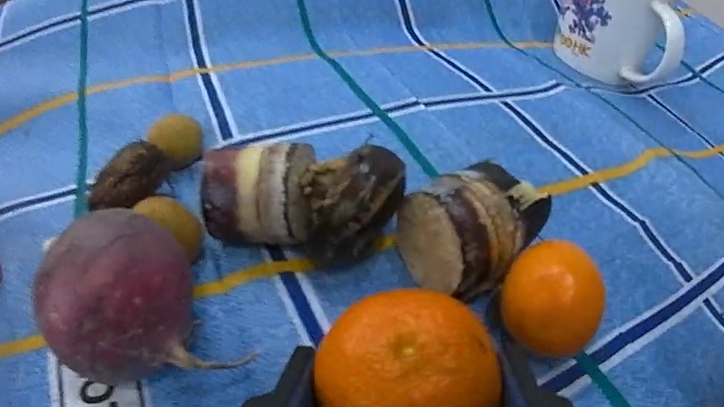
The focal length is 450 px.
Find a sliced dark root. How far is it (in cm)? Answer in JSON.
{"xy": [472, 227], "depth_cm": 13.6}
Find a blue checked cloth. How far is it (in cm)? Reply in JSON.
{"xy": [421, 36], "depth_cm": 30.8}
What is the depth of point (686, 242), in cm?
18.9
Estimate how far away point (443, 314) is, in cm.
10.5
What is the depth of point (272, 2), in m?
0.268
